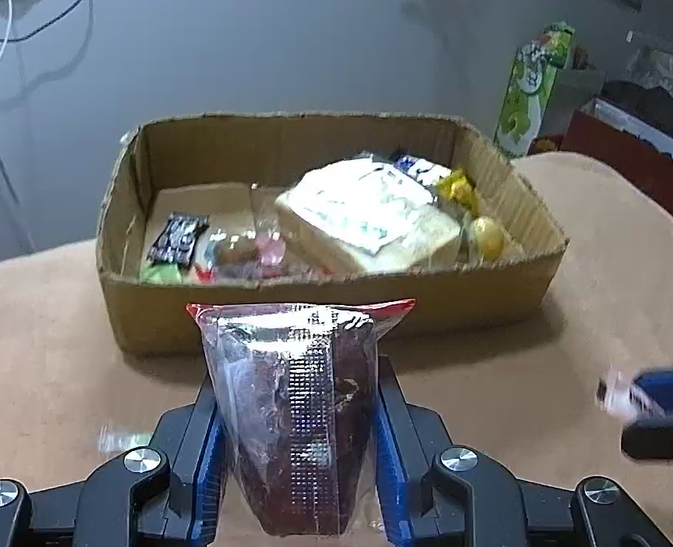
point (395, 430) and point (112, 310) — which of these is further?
point (112, 310)

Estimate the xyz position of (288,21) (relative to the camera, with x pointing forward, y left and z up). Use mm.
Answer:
(651, 67, 379)

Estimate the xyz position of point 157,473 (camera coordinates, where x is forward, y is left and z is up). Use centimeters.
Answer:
(7.4, 3.0, -3.5)

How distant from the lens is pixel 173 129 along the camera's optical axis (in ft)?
1.057

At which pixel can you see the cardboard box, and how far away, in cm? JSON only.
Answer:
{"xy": [336, 288], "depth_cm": 22.1}

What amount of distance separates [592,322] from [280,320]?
0.929ft

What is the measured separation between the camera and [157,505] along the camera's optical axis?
0.071 m

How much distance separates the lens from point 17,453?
0.187 m

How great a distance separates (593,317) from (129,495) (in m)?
0.326

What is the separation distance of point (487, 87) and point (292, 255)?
0.792 metres

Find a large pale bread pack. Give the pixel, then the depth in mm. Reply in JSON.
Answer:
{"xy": [365, 219], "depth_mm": 293}

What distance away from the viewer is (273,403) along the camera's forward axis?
9.1 cm

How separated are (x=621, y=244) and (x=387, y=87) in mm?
551

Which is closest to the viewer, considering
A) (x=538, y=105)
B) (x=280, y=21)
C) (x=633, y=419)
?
(x=633, y=419)

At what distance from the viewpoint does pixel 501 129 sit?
38.97 inches

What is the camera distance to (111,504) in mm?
65

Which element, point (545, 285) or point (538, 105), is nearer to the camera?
point (545, 285)

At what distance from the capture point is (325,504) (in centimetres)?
8.8

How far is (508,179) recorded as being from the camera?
0.319 metres
